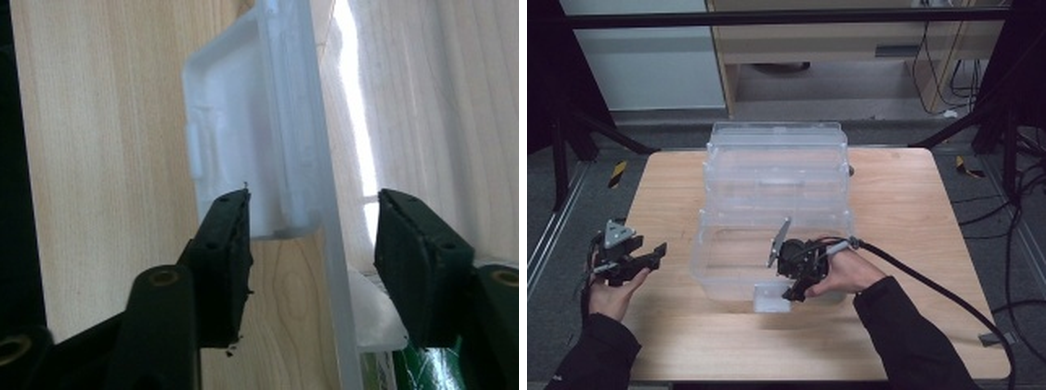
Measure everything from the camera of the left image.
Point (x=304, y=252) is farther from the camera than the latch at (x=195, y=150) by 0.053 m.
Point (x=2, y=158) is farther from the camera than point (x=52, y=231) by 0.057 m.
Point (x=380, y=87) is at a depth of 0.182 m.
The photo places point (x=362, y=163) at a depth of 0.180 m.
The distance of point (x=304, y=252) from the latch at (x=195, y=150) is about 0.084 m.
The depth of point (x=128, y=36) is 0.194 m.
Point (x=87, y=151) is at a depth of 0.193 m.
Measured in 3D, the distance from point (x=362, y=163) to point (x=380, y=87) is 0.042 m.
